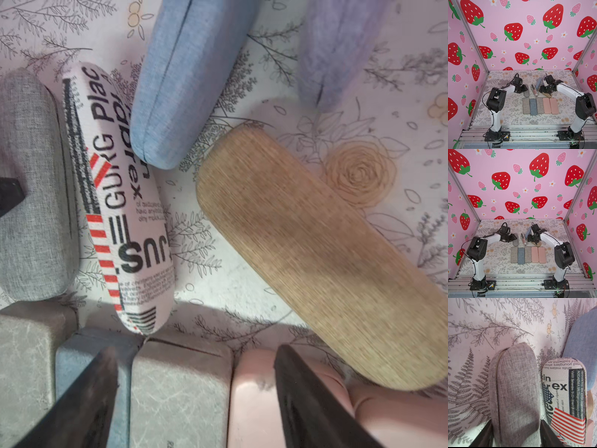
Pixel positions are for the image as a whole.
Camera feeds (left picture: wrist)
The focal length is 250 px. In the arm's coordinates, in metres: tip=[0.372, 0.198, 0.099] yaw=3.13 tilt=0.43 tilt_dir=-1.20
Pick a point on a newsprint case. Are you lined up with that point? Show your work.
Newsprint case: at (128, 201)
Where the gripper would land: (217, 287)
Error right in the image ≈ -0.052 m
Error up in the image ≈ 0.057 m
Image right, in the arm's axes = (cos(yaw), sin(yaw)) = (cos(3.13), sin(3.13)) = (-1.000, 0.012)
Image up, in the arm's axes = (-sin(yaw), cos(yaw)) = (-0.012, -1.000)
Move = error right × image right + error up × image up = -0.052 × (-1.000, 0.012) + 0.057 × (-0.012, -1.000) = (0.051, -0.058) m
Goal = tip + move = (0.372, 0.198) + (0.051, -0.058) = (0.423, 0.140) m
Distance to move = √(0.051² + (-0.058)²) = 0.077 m
Lined up (within 0.02 m)? 0.077 ≥ 0.02, so no
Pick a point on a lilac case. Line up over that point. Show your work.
Lilac case: at (336, 49)
Where the gripper would land: (217, 287)
Error right in the image ≈ 0.056 m
Error up in the image ≈ 0.121 m
Image right, in the arm's axes = (cos(yaw), sin(yaw)) = (cos(3.13), sin(3.13)) = (-1.000, 0.012)
Image up, in the arm's axes = (-sin(yaw), cos(yaw)) = (-0.012, -1.000)
Move = error right × image right + error up × image up = 0.056 × (-1.000, 0.012) + 0.121 × (-0.012, -1.000) = (-0.057, -0.120) m
Goal = tip + move = (0.372, 0.198) + (-0.057, -0.120) = (0.315, 0.078) m
Distance to move = √((-0.057)² + (-0.120)²) = 0.133 m
Lined up before the move (within 0.02 m)? 0.133 ≥ 0.02, so no
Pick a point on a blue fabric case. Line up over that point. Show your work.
Blue fabric case: at (186, 77)
Where the gripper would land: (217, 287)
Error right in the image ≈ -0.015 m
Error up in the image ≈ 0.119 m
Image right, in the arm's axes = (cos(yaw), sin(yaw)) = (cos(3.13), sin(3.13)) = (-1.000, 0.012)
Image up, in the arm's axes = (-sin(yaw), cos(yaw)) = (-0.012, -1.000)
Move = error right × image right + error up × image up = -0.015 × (-1.000, 0.012) + 0.119 × (-0.012, -1.000) = (0.014, -0.119) m
Goal = tip + move = (0.372, 0.198) + (0.014, -0.119) = (0.386, 0.079) m
Distance to move = √(0.014² + (-0.119)²) = 0.120 m
Lined up before the move (within 0.02 m)? 0.120 ≥ 0.02, so no
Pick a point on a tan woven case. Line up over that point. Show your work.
Tan woven case: at (329, 252)
Where the gripper would land: (217, 287)
Error right in the image ≈ 0.064 m
Error up in the image ≈ 0.032 m
Image right, in the arm's axes = (cos(yaw), sin(yaw)) = (cos(3.13), sin(3.13)) = (-1.000, 0.012)
Image up, in the arm's axes = (-sin(yaw), cos(yaw)) = (-0.012, -1.000)
Move = error right × image right + error up × image up = 0.064 × (-1.000, 0.012) + 0.032 × (-0.012, -1.000) = (-0.064, -0.031) m
Goal = tip + move = (0.372, 0.198) + (-0.064, -0.031) = (0.308, 0.167) m
Distance to move = √((-0.064)² + (-0.031)²) = 0.071 m
Lined up before the move (within 0.02 m)? 0.071 ≥ 0.02, so no
